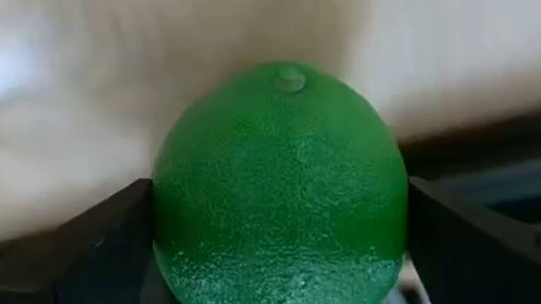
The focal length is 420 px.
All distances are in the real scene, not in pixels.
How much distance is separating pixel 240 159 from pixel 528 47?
0.324ft

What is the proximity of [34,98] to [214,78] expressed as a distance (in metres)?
0.064

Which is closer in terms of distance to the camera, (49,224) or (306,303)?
(306,303)

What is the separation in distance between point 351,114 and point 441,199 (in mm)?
26

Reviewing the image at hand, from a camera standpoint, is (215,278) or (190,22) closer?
(215,278)

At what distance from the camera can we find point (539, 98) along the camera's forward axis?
148 mm

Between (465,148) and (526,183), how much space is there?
0.078ft

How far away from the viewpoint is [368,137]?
0.094 metres

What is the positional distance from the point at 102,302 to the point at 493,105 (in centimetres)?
13.8

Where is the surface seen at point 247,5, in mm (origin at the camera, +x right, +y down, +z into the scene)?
(-6, -40, 112)

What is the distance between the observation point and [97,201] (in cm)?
20.2

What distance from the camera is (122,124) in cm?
15.3

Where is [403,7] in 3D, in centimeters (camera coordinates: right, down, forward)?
(3.6, -4.0, 11.5)

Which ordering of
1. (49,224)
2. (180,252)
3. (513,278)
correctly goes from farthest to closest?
(49,224), (180,252), (513,278)

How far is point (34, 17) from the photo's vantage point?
11.0 centimetres

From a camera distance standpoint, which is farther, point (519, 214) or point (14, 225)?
point (14, 225)

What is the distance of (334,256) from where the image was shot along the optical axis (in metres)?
0.088

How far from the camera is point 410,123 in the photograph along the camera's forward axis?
0.158m

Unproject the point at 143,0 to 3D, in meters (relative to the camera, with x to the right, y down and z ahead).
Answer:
(-0.034, -0.041, 0.108)

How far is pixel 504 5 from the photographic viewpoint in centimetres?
11.6

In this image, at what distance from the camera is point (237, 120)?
0.090m

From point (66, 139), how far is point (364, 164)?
12.1 cm

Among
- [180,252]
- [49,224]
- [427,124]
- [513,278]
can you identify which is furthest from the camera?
[49,224]
